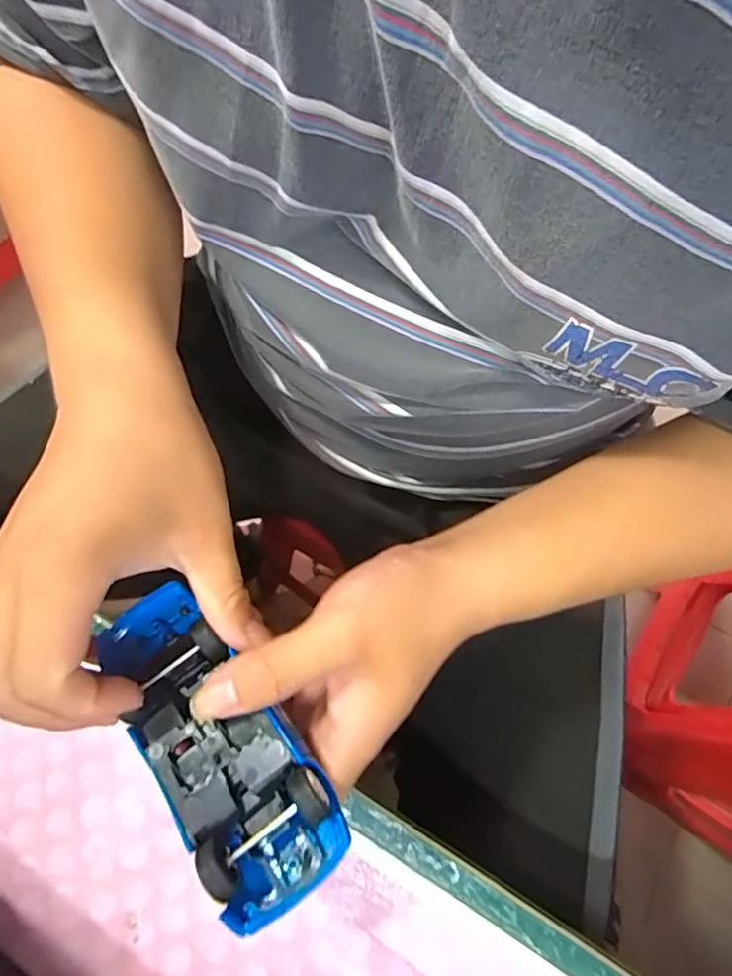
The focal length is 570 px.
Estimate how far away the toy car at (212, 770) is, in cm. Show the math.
Edges: (147, 594), (299, 902)
Real span ≈ 14.2 cm
Span in the image = √((299 - 147)² + (902 - 594)²) = 343 px
Depth = focal length · real span / span in the image = 570 · 14.2 / 343 = 23.6 cm
